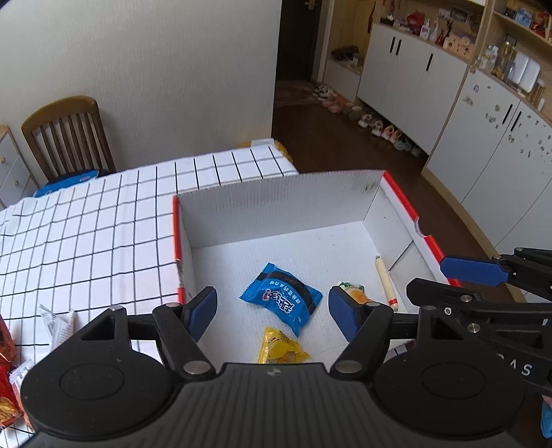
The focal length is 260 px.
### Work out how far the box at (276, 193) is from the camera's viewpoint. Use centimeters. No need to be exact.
29 centimeters.

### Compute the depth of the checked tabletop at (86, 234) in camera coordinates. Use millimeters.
322 millimeters.

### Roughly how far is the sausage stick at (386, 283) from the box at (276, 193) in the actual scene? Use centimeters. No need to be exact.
18 centimeters.

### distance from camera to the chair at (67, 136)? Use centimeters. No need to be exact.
73 centimeters.

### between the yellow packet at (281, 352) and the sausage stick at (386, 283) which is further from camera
The sausage stick.

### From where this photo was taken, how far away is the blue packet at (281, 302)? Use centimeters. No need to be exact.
25 centimeters.

